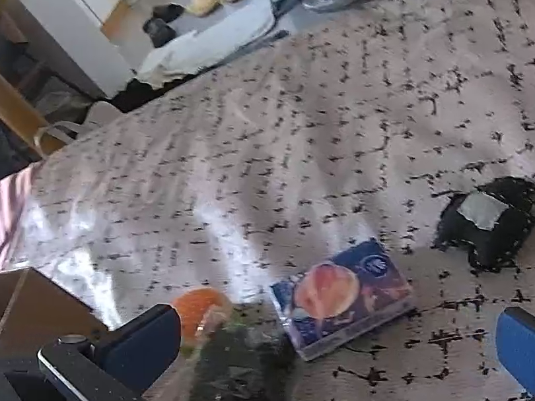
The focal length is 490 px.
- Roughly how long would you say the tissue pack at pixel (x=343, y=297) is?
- approx. 2.7 inches
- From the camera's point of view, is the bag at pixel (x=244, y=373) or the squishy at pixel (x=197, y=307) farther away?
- the squishy
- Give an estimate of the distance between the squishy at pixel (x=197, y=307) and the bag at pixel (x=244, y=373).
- approx. 2.9 inches
